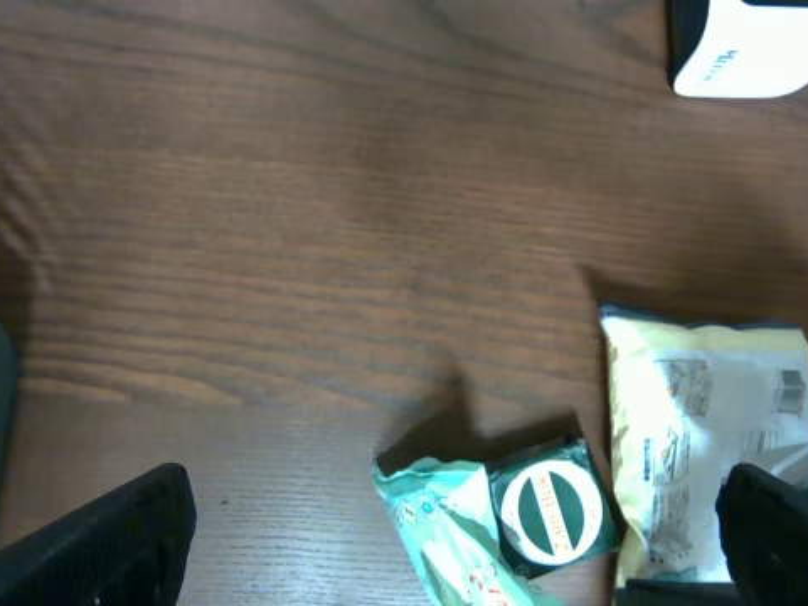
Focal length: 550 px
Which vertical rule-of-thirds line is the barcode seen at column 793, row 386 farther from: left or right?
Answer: Left.
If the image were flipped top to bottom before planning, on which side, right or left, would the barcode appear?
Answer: Right.
